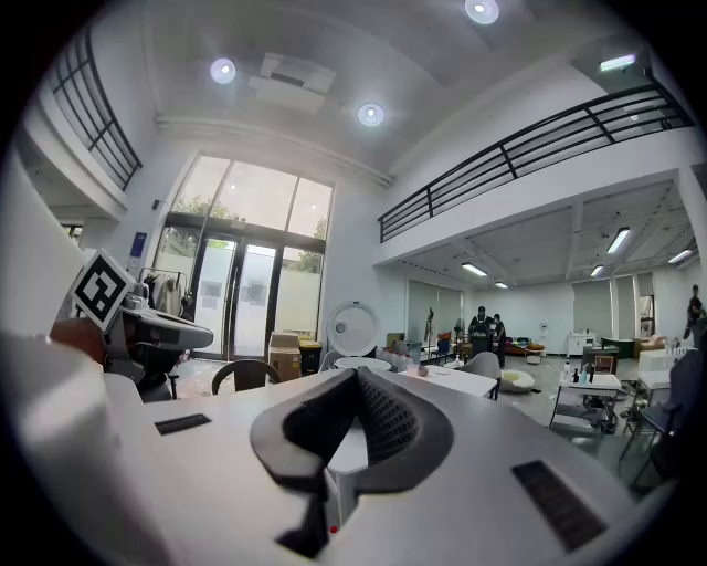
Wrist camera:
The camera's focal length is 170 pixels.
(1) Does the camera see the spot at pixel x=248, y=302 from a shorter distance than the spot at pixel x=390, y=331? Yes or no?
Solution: yes
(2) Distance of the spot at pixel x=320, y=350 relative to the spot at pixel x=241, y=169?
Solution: 17.3 feet
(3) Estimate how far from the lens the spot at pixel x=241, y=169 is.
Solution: 11.9 feet
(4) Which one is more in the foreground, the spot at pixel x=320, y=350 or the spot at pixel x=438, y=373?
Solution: the spot at pixel x=438, y=373
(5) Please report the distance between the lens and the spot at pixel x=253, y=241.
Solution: 12.2 feet
